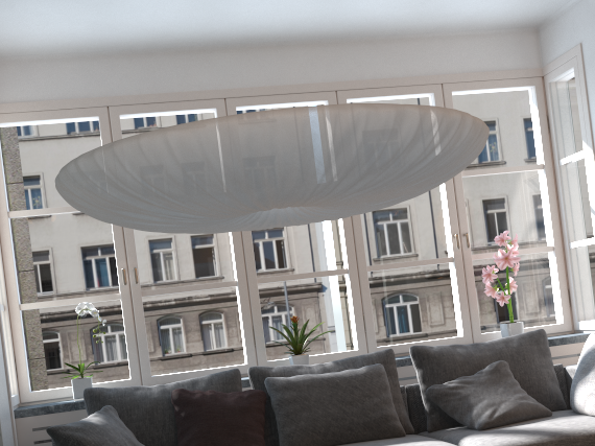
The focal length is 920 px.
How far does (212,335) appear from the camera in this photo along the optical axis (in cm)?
5958

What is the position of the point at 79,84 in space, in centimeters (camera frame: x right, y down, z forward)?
(-126, -80, 549)

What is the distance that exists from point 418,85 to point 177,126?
3.57 m

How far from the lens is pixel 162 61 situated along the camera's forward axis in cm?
560

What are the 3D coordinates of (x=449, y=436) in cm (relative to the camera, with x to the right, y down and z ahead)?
(77, 108, 461)

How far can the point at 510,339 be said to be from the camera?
5.20m

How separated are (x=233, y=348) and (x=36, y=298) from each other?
13.3 meters

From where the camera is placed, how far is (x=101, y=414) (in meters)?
4.47

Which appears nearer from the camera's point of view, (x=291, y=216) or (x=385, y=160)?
(x=385, y=160)

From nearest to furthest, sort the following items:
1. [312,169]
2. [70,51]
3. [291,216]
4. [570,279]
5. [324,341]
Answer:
1. [312,169]
2. [291,216]
3. [70,51]
4. [570,279]
5. [324,341]

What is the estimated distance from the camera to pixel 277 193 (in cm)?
277

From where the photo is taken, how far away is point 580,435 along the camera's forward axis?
4.22 meters

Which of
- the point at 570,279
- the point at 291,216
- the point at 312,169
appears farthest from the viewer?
the point at 570,279

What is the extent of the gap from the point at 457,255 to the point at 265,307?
53.8 m

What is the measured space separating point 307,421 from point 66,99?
2350mm

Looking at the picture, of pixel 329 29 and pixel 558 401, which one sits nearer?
pixel 558 401

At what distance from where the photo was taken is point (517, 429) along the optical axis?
441 centimetres

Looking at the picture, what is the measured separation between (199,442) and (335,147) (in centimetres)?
234

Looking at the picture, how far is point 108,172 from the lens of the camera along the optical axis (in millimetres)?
2709

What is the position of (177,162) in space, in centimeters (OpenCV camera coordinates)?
(-33, -16, 259)

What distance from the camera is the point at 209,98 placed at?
18.4ft

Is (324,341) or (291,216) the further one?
(324,341)

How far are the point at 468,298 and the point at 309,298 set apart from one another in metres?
53.1
